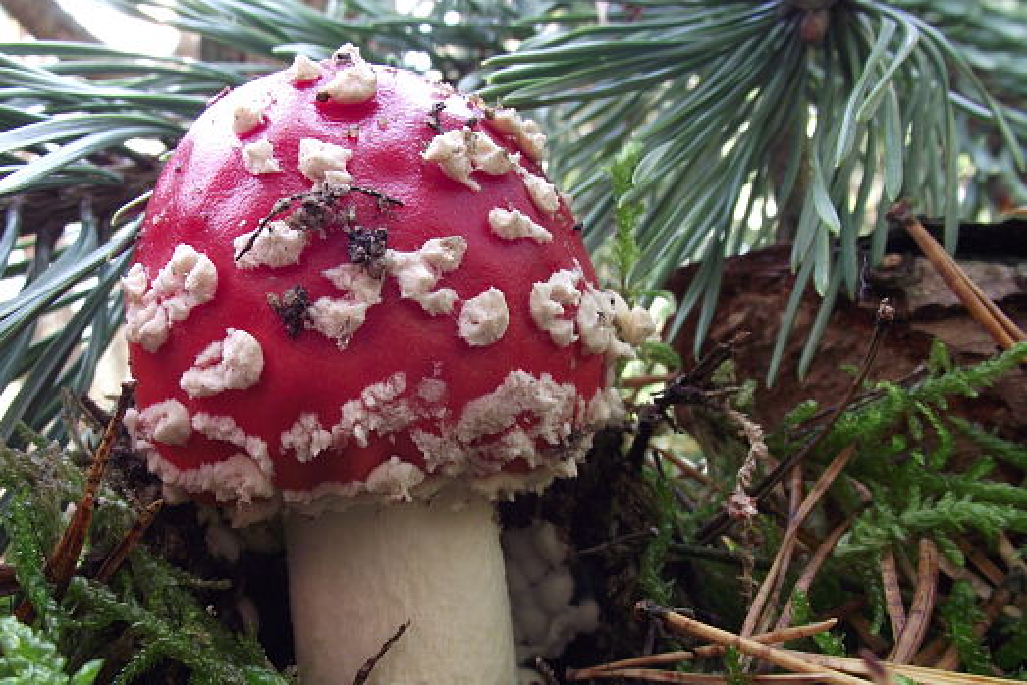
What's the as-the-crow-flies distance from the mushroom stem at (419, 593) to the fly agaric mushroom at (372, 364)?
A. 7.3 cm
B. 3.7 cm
B
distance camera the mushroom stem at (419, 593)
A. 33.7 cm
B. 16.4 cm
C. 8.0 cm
B
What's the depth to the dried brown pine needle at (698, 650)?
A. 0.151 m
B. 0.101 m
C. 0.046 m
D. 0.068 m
A
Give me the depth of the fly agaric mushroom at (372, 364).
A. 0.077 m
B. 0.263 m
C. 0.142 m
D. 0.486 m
C
